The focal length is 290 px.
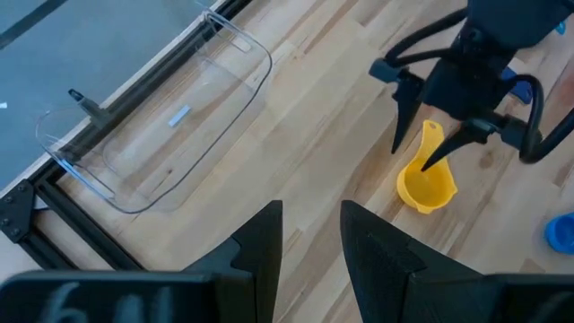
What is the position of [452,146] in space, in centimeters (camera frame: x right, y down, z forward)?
(18.2, -1.9, 32.1)

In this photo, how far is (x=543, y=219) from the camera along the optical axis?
43.2 cm

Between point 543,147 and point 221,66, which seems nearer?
point 543,147

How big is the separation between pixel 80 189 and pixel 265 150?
0.880ft

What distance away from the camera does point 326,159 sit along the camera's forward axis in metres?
0.440

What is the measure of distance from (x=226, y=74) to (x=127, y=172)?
0.211 metres

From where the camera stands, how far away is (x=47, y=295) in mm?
36

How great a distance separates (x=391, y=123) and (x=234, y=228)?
29.0 centimetres

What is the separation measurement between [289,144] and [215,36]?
22.6 centimetres

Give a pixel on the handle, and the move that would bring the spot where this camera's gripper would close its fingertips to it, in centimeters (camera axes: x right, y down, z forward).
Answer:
(431,135), offset (20.1, -6.1, 31.8)

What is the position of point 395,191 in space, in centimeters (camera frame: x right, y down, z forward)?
(16.0, 4.1, 43.3)

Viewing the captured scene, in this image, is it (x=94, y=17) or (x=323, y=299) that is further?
(x=94, y=17)

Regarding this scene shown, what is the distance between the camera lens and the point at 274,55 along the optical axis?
1.583 feet

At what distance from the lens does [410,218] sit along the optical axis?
42.3cm

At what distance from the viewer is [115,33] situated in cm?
147.2

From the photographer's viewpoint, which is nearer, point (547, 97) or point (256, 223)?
point (256, 223)

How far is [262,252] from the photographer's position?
6.7 cm

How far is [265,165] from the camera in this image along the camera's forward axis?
0.433m
